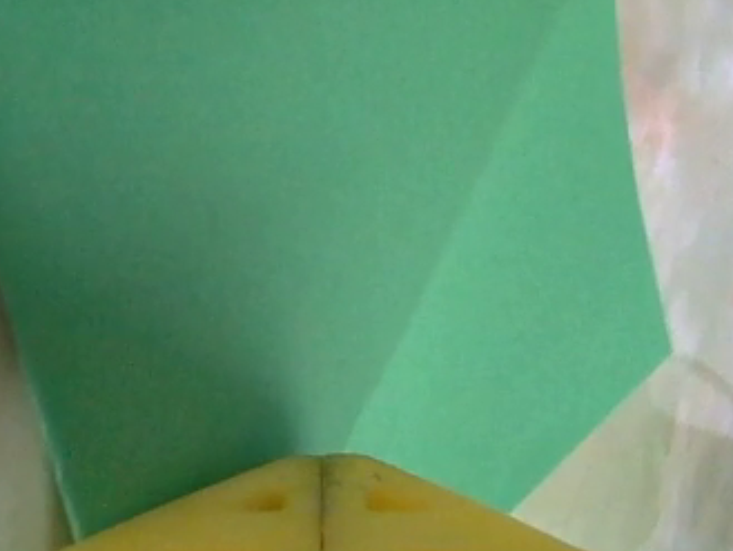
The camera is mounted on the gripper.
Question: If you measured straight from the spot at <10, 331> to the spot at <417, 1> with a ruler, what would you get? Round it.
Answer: ~0.06 metres.

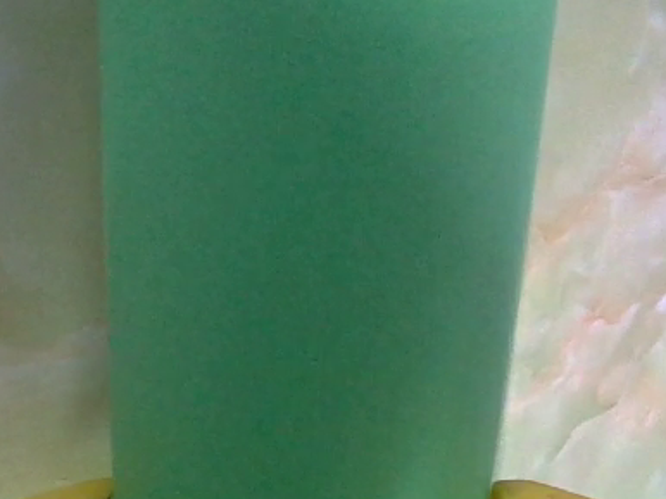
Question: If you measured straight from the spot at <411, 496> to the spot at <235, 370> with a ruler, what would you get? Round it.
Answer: ~0.03 metres.

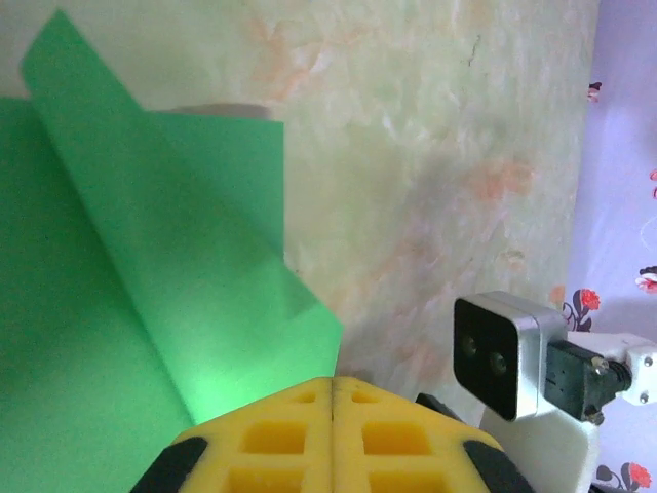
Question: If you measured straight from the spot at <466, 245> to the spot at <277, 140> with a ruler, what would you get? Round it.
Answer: ~0.18 metres.

